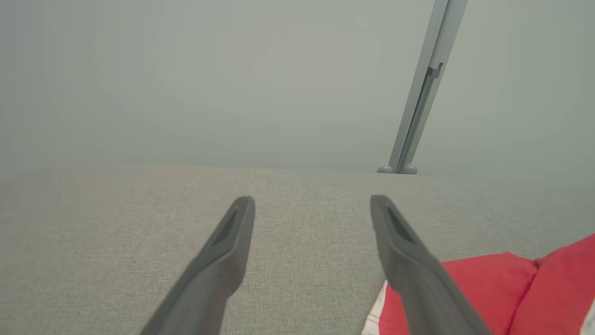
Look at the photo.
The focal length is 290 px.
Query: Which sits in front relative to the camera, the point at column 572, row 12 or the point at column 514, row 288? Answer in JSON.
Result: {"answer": "point at column 514, row 288"}
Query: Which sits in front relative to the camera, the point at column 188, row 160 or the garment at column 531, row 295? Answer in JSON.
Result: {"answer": "garment at column 531, row 295"}
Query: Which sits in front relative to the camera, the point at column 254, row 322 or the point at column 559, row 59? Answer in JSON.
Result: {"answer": "point at column 254, row 322"}
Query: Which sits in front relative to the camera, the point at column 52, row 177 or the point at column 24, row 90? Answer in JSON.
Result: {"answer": "point at column 52, row 177"}
